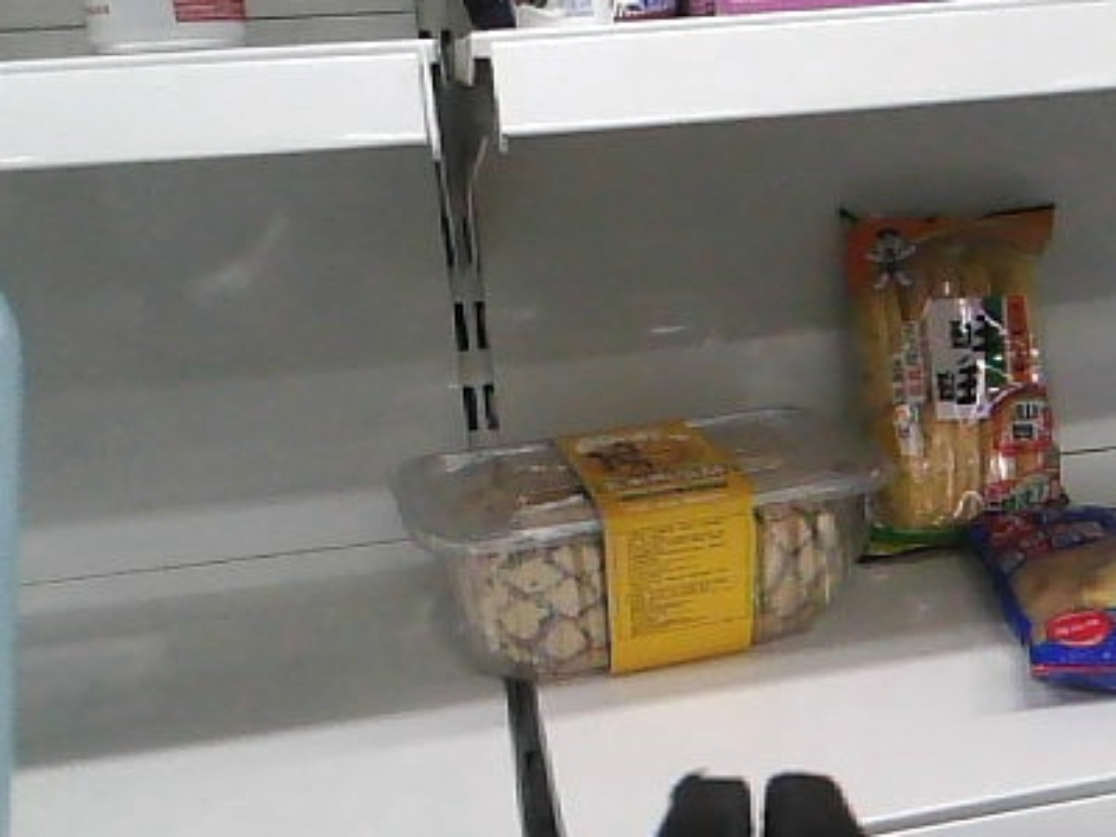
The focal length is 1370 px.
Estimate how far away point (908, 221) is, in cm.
81.0
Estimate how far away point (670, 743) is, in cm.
60.3
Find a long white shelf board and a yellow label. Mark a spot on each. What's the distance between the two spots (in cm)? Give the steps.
Long white shelf board: pixel (698, 71), depth ≈ 42.8 cm
Yellow label: pixel (676, 503), depth ≈ 63.9 cm
Difference in the image plane ≈ 13.2 cm
Depth difference = 63.9 − 42.8 = 21.1 cm
Distance = √(difference in the image plane² + depth difference²) = √(13.2² + 21.1²) = 24.9 cm
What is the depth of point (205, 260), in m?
0.765
